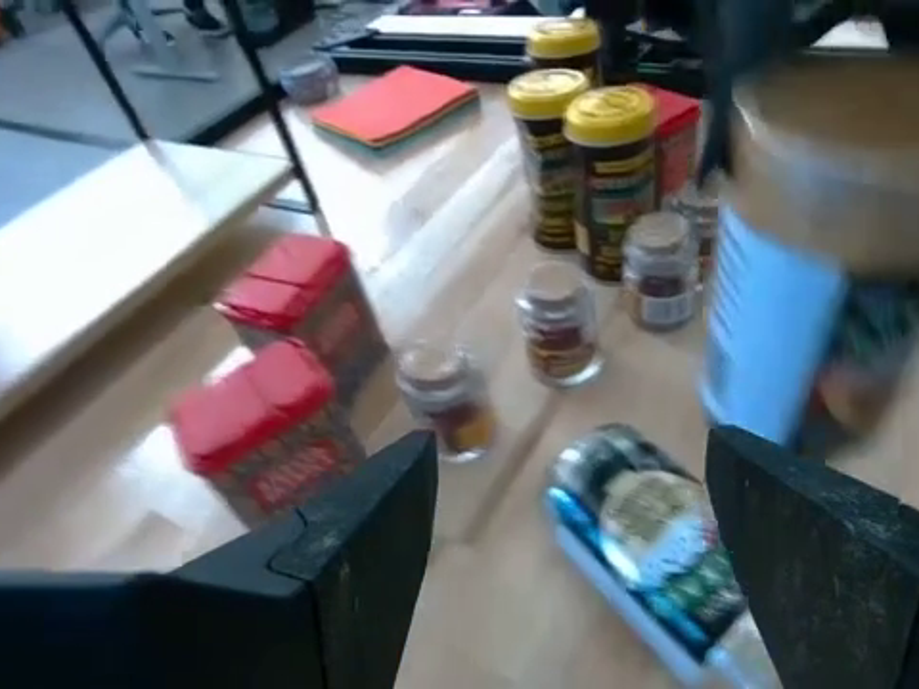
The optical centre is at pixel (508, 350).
Q: Quick one: the tan-lidded seasoning jar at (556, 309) relative to the gripper fingertips, in centimetres, axes x right, y down, z forward?
A: (1.4, -3.9, 20.1)
Q: From the spot where the gripper fingertips meet, where is the tan lid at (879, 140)? I want three numbers in centimetres, along the camera axes x right, y down, z forward.
A: (6.9, -6.4, 2.2)
